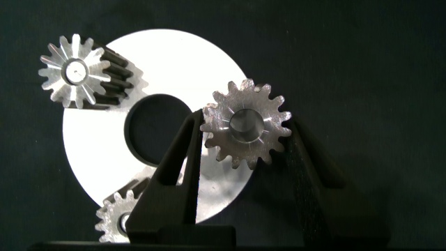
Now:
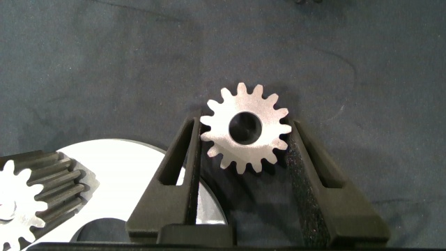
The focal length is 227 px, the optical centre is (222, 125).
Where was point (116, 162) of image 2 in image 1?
[157, 53]
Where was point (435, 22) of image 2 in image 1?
out of view
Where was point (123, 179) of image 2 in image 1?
[163, 68]
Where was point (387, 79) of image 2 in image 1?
out of view
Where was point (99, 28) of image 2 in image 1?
out of view
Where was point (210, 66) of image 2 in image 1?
out of view
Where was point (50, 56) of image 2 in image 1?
out of view
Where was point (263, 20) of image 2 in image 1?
out of view
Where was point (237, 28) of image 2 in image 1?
out of view
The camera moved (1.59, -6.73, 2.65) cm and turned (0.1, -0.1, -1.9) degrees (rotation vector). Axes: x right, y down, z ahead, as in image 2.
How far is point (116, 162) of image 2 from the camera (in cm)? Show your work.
Match in image 1: (157, 53)
Lens distortion: small
With the camera's turn undone = (157, 53) rotated by (-0.1, 0.1, 1.9) degrees = (160, 51)
Parallax in y = 51 − 162 = -111 px
Pixels from centre = 51 − 125 = -74 px
Depth = (focal length × move down − pixels from centre × move ahead) ÷ parallax = (227 × (-6.73) − (-74) × 2.65) ÷ (-111) = (-1527.71 − (-196.1)) ÷ (-111) = -1331.61 ÷ (-111) = 12.0 cm
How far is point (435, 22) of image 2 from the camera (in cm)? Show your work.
Match in image 1: out of view, so can't triangulate
Estimated depth ≈ 12.4 cm
